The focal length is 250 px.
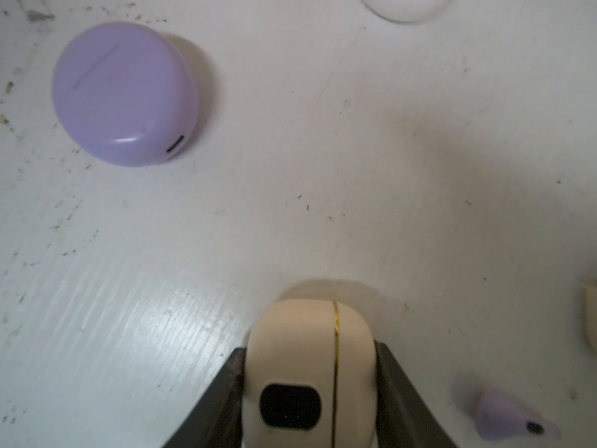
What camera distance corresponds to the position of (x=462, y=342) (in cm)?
9.9

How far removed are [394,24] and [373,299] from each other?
0.362 feet

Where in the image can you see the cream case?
[290,333]

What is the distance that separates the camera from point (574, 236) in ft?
0.331

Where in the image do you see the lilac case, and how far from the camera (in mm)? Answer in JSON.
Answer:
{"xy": [122, 92], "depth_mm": 87}

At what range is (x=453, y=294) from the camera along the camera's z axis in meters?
0.100

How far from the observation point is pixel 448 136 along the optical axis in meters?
0.104

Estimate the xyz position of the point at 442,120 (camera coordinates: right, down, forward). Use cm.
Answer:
(6.2, -4.1, 10.5)

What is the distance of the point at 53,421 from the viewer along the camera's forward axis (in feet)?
0.321

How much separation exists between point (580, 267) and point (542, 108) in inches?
2.54

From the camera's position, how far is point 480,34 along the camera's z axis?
0.353ft

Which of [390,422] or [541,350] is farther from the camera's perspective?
[541,350]

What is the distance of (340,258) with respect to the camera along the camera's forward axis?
0.332 feet

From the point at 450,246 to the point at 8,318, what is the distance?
0.578 ft

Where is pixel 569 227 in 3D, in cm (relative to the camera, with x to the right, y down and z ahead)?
(11.3, 0.1, 10.1)

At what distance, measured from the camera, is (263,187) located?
103mm

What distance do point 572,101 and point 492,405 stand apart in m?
0.124
